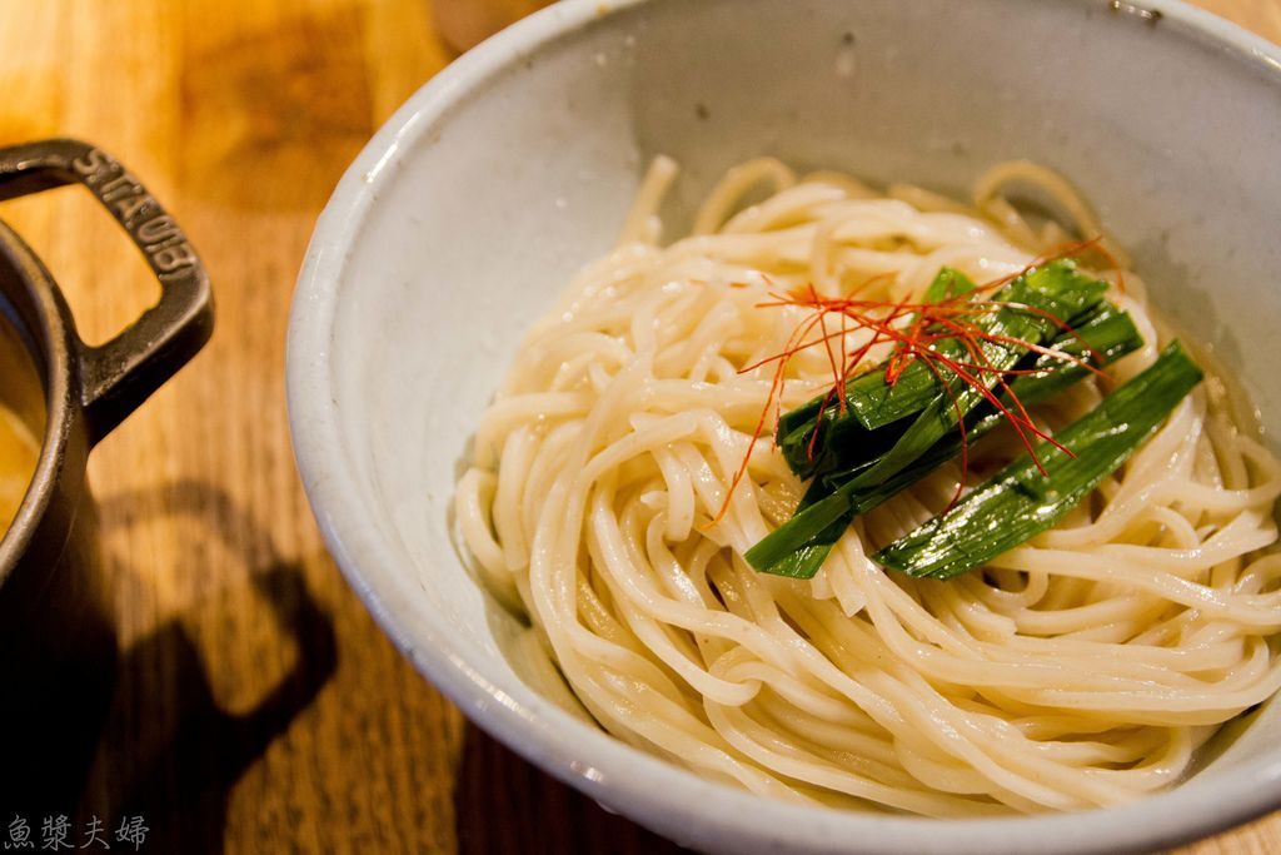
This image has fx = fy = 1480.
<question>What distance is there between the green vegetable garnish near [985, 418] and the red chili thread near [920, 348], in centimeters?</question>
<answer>1.5 cm</answer>
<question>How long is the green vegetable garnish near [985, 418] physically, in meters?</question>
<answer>0.067 m</answer>
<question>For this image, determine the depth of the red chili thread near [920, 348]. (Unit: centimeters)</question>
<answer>22.4 cm</answer>
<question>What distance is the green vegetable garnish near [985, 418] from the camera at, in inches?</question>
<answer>8.9 in</answer>
